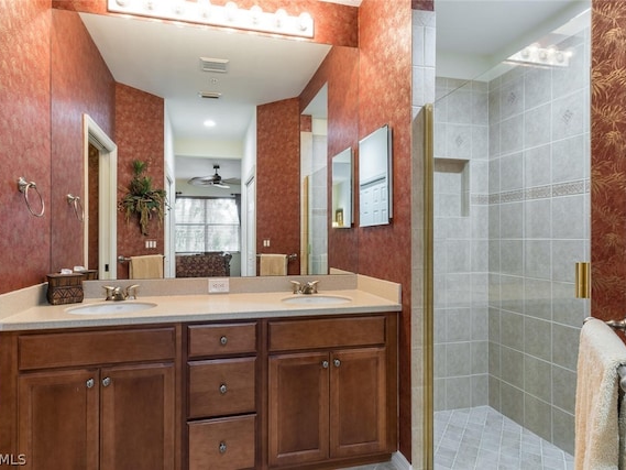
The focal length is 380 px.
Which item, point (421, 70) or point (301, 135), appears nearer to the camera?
point (421, 70)

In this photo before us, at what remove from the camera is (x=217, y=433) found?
1.80 metres

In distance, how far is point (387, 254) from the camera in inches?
86.9

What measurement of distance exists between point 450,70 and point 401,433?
2.42 m

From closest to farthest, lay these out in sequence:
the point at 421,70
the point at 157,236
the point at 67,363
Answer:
the point at 67,363, the point at 421,70, the point at 157,236

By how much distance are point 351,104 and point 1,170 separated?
6.52 ft

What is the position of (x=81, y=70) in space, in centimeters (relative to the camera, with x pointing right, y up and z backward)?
(-135, 96, -216)

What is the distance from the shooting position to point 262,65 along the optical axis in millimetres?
2474

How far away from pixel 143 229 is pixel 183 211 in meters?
0.26

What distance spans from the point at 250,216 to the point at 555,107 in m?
1.71

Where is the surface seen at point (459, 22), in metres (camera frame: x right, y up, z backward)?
(0.95, 1.38, -2.50)

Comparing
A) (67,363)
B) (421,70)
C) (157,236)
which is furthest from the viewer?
(157,236)

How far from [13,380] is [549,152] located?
256cm

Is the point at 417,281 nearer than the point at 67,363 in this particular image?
No

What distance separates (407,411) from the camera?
1.99 metres

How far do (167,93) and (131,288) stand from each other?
123 cm

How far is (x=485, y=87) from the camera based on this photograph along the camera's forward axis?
2114 millimetres

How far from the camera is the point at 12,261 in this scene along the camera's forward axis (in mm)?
1664

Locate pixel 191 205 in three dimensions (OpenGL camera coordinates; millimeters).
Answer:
(-757, 186, -2341)

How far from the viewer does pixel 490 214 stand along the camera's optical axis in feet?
6.87

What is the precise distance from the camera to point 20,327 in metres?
1.54

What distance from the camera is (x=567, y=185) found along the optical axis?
1719 mm
